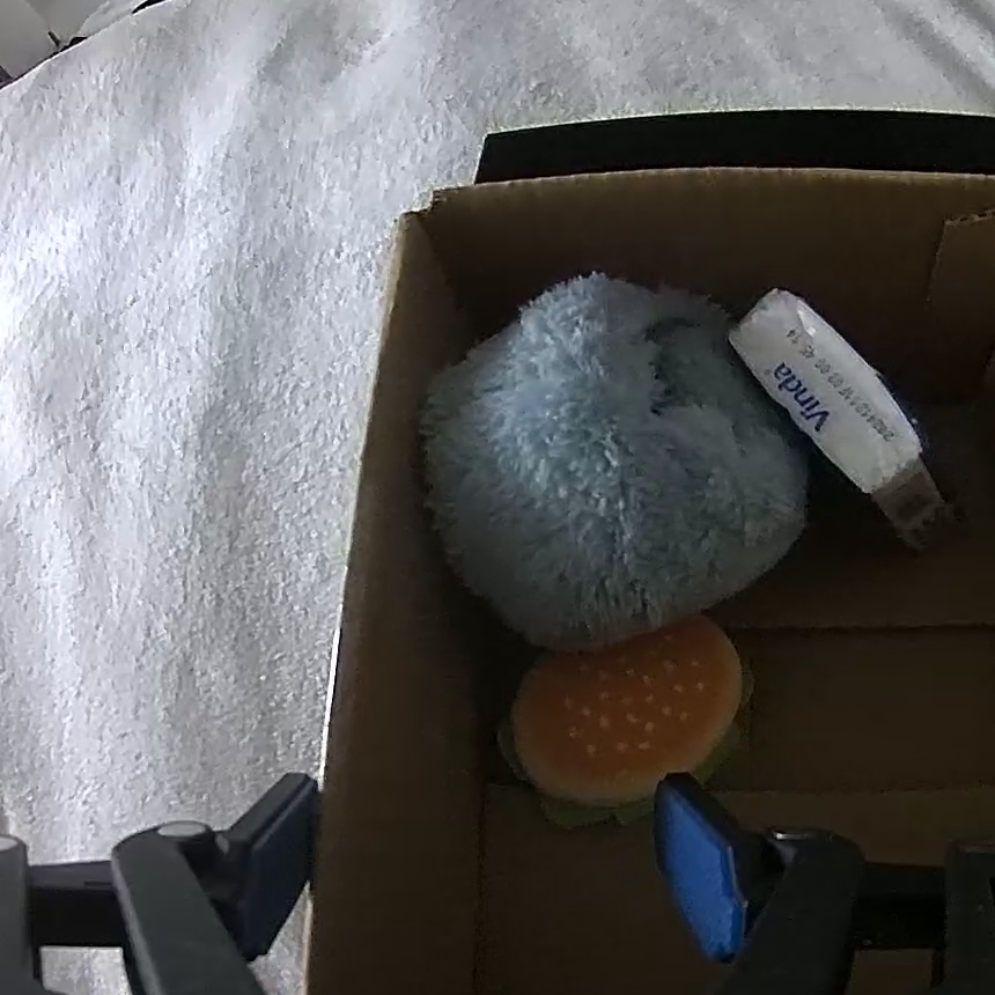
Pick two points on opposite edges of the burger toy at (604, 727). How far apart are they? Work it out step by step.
Physical size ≈ 5.7 cm
Opposite edges: (508, 752), (747, 691)
Size in the image = √((747 - 508)² + (752 - 691)²) = 247 px
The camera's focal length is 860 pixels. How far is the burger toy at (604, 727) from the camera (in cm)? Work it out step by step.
Depth = focal length × physical size / size in the image = 860 × 5.7 / 247 = 19.8 cm
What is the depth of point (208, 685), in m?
0.26
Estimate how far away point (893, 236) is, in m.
0.16
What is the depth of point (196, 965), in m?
0.07
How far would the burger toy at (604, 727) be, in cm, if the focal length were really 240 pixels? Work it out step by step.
Depth = focal length × physical size / size in the image = 240 × 5.7 / 247 = 5.5 cm
